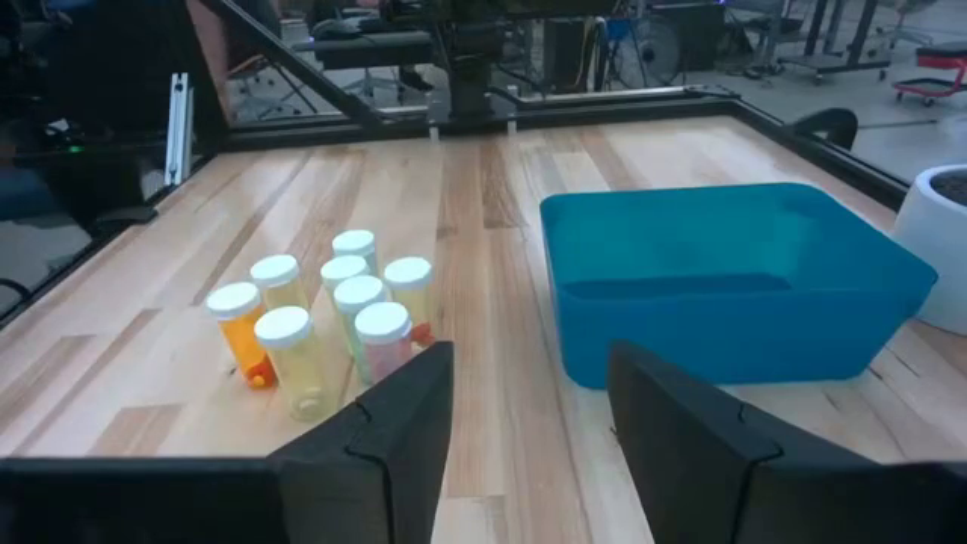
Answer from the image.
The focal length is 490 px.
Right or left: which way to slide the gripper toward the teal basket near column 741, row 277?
Easy: right.
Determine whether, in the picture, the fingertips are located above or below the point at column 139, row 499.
The fingertips appear above the point at column 139, row 499 in the picture.
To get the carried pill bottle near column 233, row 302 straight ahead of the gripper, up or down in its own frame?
It's down in the gripper's frame.
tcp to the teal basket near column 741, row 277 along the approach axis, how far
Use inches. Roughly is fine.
Approx. 9 in.
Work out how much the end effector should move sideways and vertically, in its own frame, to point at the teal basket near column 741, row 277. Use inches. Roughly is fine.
Move 7 in right and 3 in down.
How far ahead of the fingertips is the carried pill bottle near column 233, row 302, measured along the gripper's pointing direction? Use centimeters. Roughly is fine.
I'd say 14 cm.
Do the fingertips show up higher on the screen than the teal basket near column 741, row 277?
No.
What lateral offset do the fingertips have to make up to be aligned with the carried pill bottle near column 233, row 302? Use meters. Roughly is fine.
From here, 0.15 m left.
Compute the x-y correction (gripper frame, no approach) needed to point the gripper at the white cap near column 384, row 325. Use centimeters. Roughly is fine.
It's 6 cm left and 5 cm down in the gripper's frame.
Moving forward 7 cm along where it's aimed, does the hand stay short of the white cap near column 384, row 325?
yes
